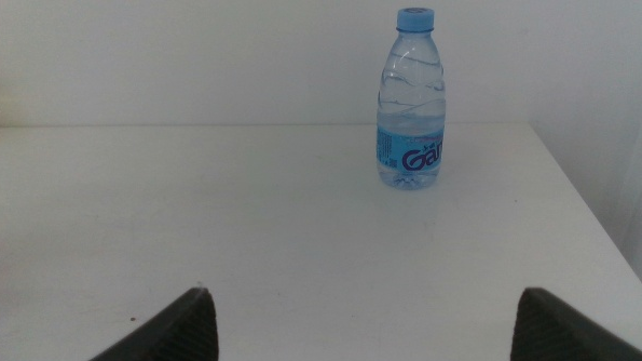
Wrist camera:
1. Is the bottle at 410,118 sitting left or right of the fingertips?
Right
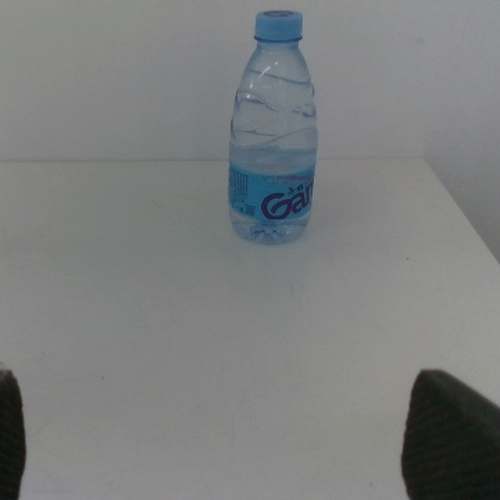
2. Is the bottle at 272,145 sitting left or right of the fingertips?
Right
